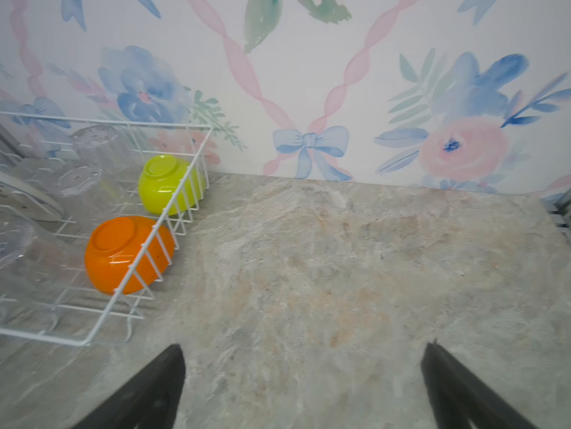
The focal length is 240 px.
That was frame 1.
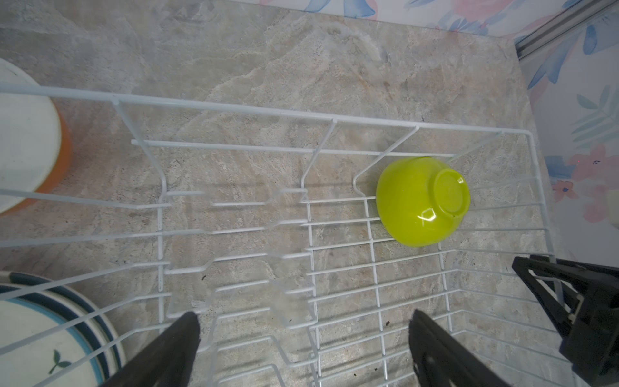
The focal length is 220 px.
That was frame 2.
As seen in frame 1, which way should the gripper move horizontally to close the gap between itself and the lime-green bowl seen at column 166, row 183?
left
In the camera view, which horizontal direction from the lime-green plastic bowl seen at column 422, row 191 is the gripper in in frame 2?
left
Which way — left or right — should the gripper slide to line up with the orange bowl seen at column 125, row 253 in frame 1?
left
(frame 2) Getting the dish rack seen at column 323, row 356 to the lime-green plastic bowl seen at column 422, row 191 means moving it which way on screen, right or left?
right
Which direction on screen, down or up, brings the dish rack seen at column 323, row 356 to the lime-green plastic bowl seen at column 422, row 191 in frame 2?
up
